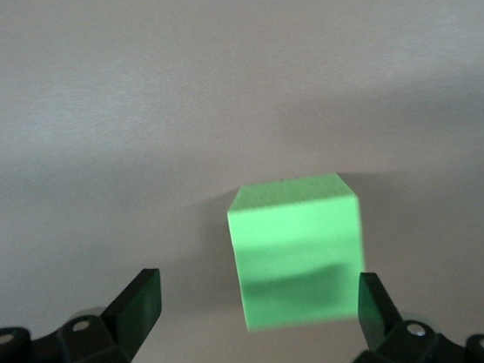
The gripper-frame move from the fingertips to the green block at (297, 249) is 0.7 inches right, 1.0 inches up and 0.5 inches back.
